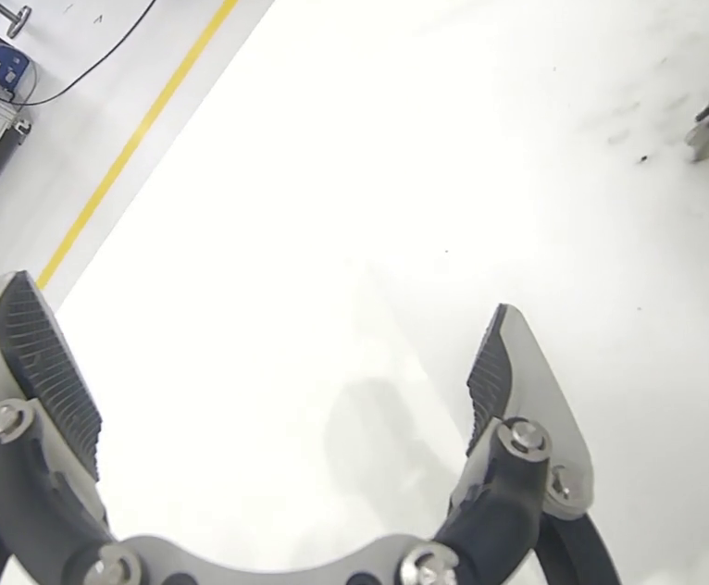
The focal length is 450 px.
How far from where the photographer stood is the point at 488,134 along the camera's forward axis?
0.787 ft

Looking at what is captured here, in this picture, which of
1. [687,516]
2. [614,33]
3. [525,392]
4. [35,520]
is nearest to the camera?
[35,520]

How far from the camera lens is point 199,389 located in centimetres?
27.8

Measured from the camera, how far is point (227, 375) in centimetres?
27.1

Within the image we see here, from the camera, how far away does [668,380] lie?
0.181m

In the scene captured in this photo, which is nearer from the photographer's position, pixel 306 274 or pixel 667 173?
pixel 667 173

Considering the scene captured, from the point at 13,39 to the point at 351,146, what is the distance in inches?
157.06

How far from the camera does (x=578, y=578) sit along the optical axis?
0.081 metres

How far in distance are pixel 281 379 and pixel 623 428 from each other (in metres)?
0.161

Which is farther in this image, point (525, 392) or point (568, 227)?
point (568, 227)

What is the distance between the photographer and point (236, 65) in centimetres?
35.8

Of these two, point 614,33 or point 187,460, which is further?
point 187,460

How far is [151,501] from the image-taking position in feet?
0.885

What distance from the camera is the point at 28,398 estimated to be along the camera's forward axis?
7.9cm

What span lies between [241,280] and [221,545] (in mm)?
159

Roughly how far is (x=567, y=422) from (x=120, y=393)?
1.007 feet

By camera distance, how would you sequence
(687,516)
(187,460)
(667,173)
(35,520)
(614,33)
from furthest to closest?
(187,460) → (614,33) → (667,173) → (687,516) → (35,520)

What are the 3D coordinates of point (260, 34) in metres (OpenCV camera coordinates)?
(-0.077, -0.216, 0.356)

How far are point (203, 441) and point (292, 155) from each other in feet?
0.643

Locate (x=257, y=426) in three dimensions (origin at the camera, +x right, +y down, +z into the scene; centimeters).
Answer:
(-5.6, 7.8, 25.2)

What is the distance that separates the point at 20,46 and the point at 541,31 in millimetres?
3805

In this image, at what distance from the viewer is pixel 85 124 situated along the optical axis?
1861mm

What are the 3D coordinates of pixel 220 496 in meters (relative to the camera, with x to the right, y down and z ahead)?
(-0.077, 0.120, 0.249)
